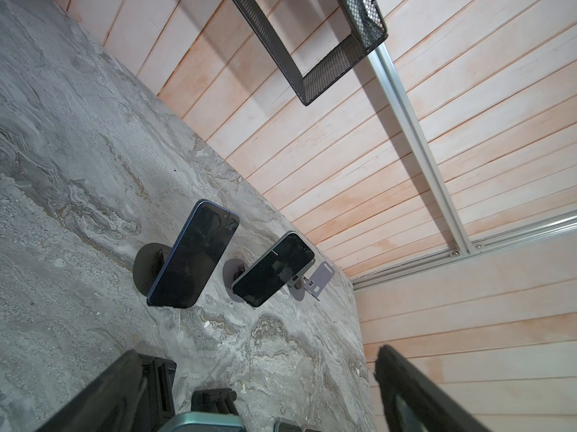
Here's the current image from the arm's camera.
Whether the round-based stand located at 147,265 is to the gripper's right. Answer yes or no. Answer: no
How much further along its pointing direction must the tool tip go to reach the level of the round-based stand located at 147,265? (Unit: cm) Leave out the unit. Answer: 22.3
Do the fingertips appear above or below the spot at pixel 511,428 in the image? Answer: above
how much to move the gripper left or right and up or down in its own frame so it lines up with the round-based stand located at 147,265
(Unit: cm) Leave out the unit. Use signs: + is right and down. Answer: [-16.0, 12.4]
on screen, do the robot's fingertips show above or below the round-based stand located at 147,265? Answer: below
